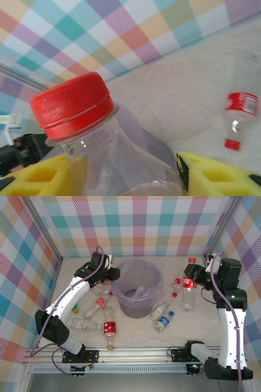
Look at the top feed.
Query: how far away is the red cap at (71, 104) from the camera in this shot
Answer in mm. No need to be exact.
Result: The camera is separated from the red cap at (71, 104) by 65mm.
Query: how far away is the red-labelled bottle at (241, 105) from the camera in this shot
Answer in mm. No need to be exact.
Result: The camera is separated from the red-labelled bottle at (241, 105) by 356mm.
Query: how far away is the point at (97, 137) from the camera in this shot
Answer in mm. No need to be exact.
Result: The camera is separated from the point at (97, 137) by 70mm.
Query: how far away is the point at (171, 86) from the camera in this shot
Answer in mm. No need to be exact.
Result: The camera is separated from the point at (171, 86) by 573mm.
